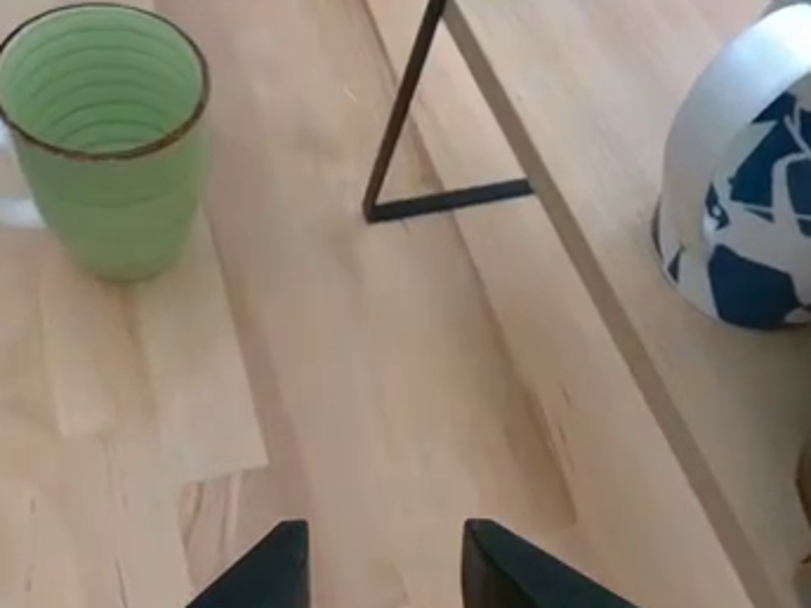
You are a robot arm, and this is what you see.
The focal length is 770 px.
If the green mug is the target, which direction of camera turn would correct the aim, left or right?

left

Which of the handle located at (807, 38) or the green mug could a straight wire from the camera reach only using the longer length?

the green mug

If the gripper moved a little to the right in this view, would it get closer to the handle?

yes

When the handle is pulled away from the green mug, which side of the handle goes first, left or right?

right

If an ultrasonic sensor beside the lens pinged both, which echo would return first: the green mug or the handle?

the handle

